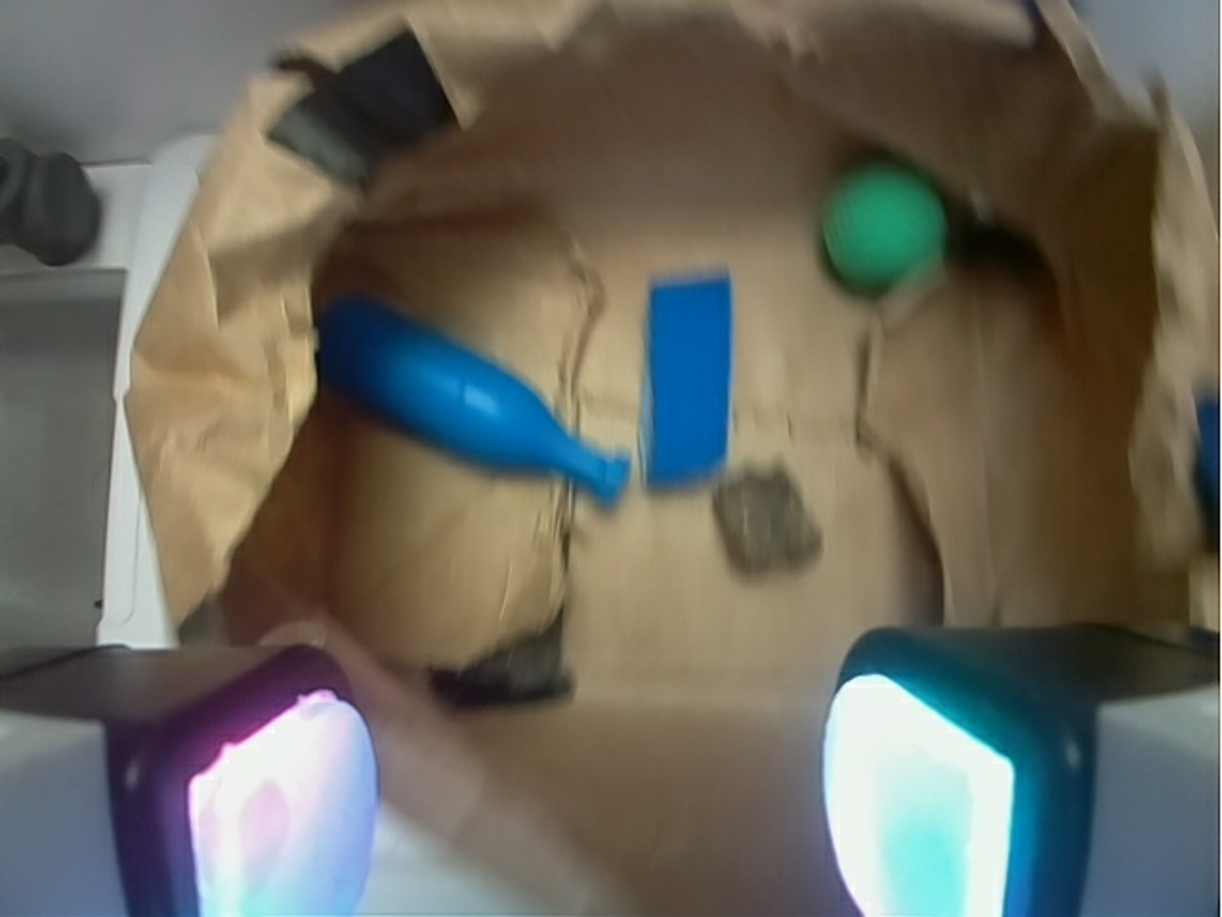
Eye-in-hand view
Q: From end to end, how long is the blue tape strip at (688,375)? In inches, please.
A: 2.8 in
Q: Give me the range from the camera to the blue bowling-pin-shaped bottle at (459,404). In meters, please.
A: 0.201 m
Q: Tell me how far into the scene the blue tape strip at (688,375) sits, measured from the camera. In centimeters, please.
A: 20.8 cm
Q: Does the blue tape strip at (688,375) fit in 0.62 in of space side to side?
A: No
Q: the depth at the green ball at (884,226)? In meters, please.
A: 0.205 m
